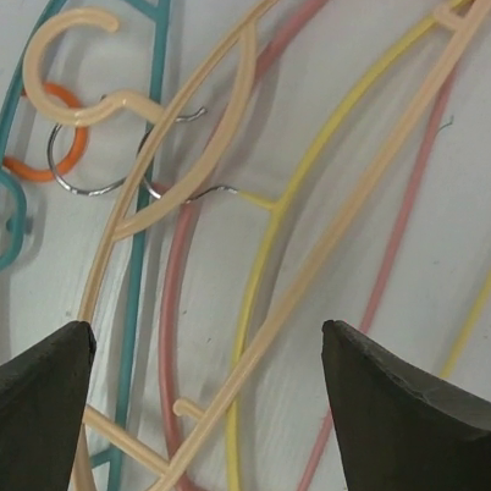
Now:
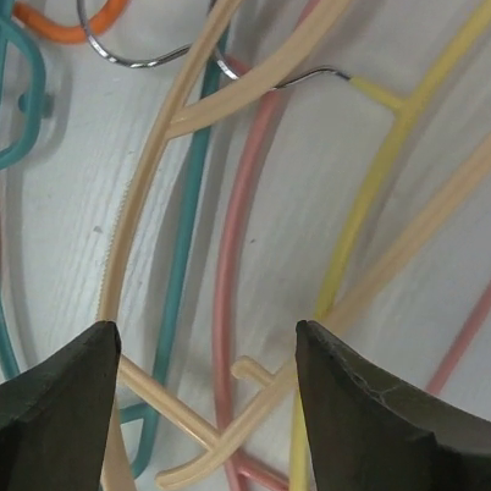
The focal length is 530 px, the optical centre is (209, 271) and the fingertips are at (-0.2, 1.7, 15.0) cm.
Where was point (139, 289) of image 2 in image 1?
[102, 357]
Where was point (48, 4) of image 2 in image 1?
[27, 156]
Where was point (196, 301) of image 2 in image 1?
[145, 363]
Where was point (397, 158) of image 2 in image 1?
[278, 243]
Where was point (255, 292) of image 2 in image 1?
[190, 351]
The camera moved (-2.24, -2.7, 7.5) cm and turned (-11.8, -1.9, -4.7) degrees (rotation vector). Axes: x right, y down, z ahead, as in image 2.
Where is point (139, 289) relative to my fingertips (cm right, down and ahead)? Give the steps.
Match in image 1: (102, 357)
Lens distortion: small
Corrected for the turn = (102, 357) rotated by (11.8, 1.9, 4.7) degrees = (119, 239)
Parallax in y = 239 - 289 = -50 px
Pixels from centre = 239 - 271 = -32 px
Depth = (focal length * move down - pixels from centre * move ahead) / parallax = (530 * (-2.7) - (-32) * 7.5) / (-50) = (-1431 - (-240)) / (-50) = -1191 / (-50) = 23.8 cm
Right of the camera = (x - centre x) * depth / focal length = (139 - 209) * 23.8 / 530 = -3.1 cm
Down from the camera = (y - centre y) * depth / focal length = (289 - 271) * 23.8 / 530 = 0.8 cm
From the fingertips = (right, down, depth) - fingertips = (-3.1, 0.8, 23.8) - (-0.2, 1.7, 15.0) = (-2.9, -0.9, 8.8) cm
Between the fingers? no
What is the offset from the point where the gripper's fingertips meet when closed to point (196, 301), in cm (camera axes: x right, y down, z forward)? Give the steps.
Match in image 1: (145, 363)
Lens distortion: small
Corrected for the turn = (145, 363) rotated by (11.8, 1.9, 4.7) degrees = (161, 248)
Parallax in y = 248 - 301 = -53 px
Pixels from centre = 248 - 271 = -23 px
Depth = (focal length * move down - pixels from centre * move ahead) / parallax = (530 * (-2.7) - (-23) * 7.5) / (-53) = (-1431 - (-172.5)) / (-53) = -1258.5 / (-53) = 23.7 cm
Right of the camera = (x - centre x) * depth / focal length = (196 - 209) * 23.7 / 530 = -0.6 cm
Down from the camera = (y - centre y) * depth / focal length = (301 - 271) * 23.7 / 530 = 1.3 cm
From the fingertips = (right, down, depth) - fingertips = (-0.6, 1.3, 23.7) - (-0.2, 1.7, 15.0) = (-0.4, -0.4, 8.7) cm
Between the fingers? no
